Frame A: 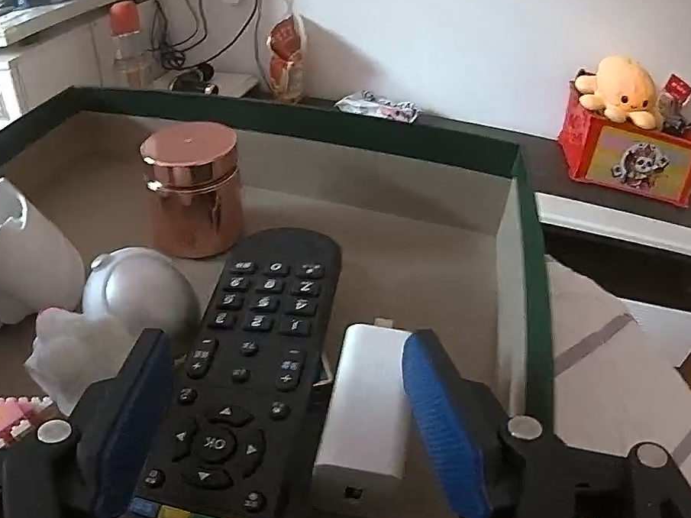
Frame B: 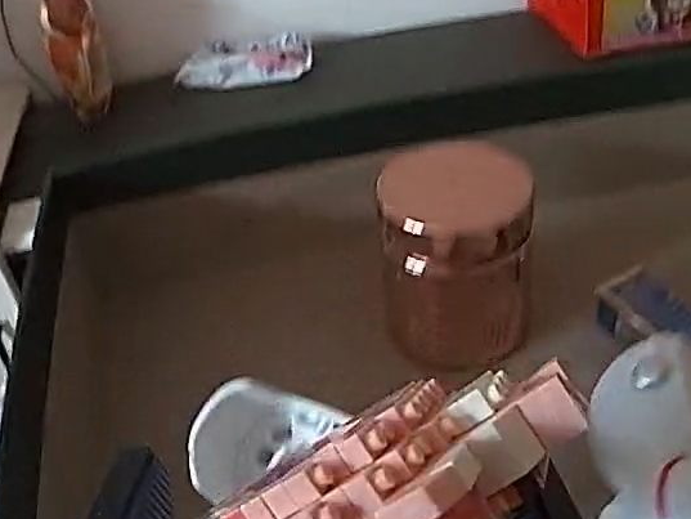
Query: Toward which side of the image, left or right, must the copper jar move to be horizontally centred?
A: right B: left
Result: B
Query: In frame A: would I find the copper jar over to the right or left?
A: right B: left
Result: B
